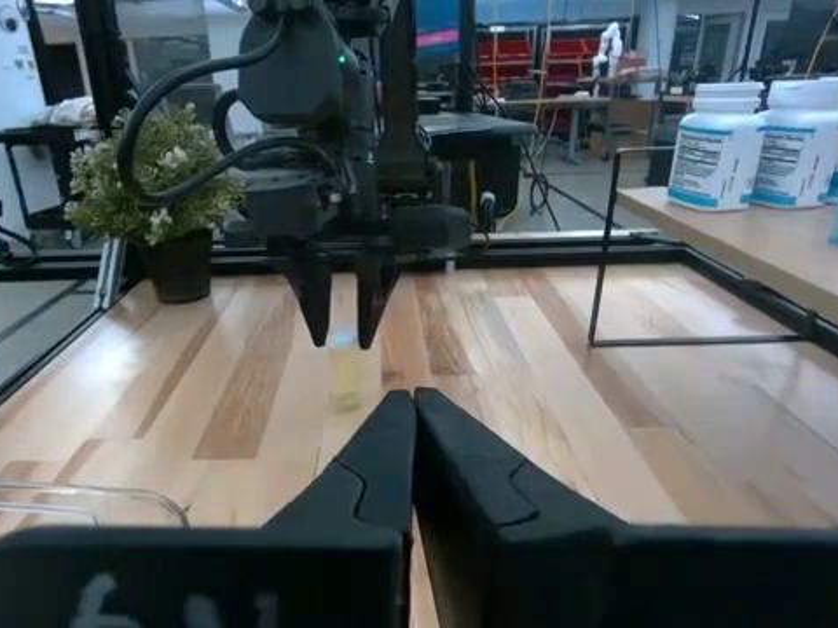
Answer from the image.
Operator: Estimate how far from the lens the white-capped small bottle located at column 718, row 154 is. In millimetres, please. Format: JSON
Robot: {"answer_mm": 380}
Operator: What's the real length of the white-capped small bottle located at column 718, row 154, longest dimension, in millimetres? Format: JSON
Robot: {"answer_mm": 83}
